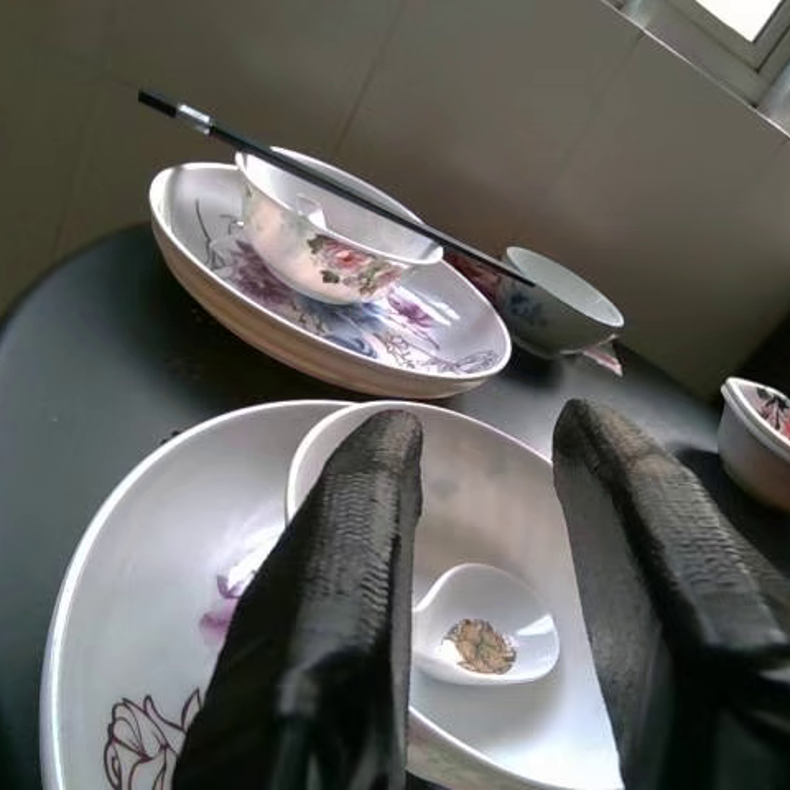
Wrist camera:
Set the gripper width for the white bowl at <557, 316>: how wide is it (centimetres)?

9.2 cm

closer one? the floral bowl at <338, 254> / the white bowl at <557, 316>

The floral bowl

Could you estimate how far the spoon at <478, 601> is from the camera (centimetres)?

23.0 cm

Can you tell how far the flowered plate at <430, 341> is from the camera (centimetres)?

42.2 cm

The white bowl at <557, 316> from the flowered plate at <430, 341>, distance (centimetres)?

11.3 cm

